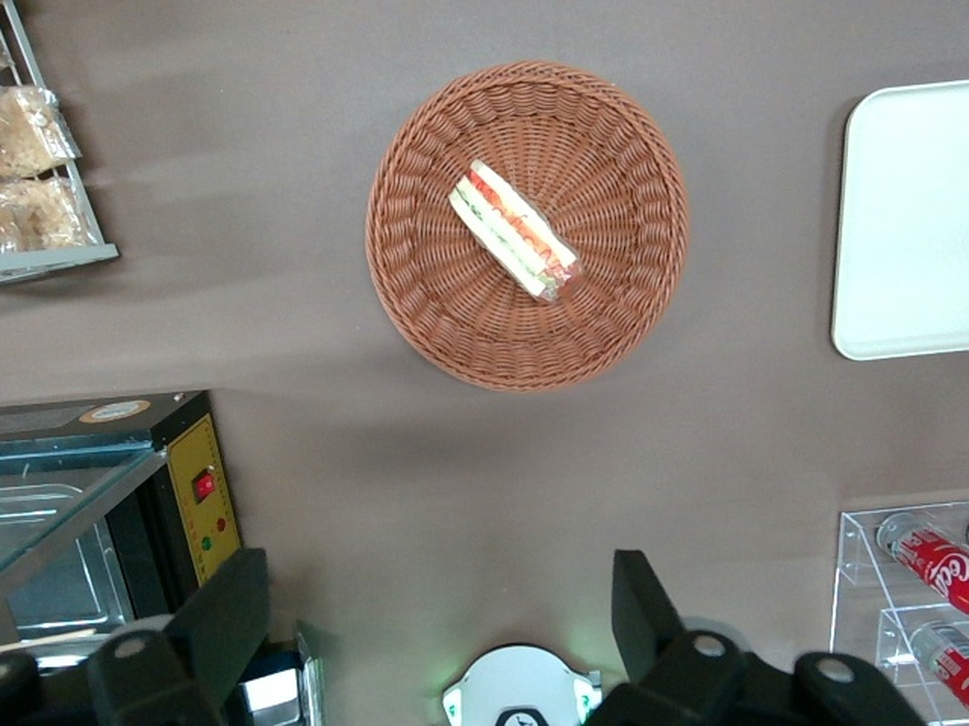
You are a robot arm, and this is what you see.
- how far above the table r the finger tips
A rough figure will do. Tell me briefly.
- The tips are 458mm up.
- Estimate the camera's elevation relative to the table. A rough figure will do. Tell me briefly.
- It's 601mm up.
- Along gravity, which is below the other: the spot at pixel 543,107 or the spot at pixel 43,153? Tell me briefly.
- It's the spot at pixel 543,107.
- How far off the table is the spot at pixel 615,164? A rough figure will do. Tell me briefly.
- It's 16mm up.
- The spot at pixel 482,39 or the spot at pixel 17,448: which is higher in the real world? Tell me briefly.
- The spot at pixel 17,448 is higher.
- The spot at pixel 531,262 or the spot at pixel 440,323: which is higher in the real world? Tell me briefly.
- It's the spot at pixel 531,262.
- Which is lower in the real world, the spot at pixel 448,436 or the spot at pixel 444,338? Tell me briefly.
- The spot at pixel 448,436 is lower.
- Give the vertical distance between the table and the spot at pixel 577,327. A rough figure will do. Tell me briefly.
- It's 17mm up.
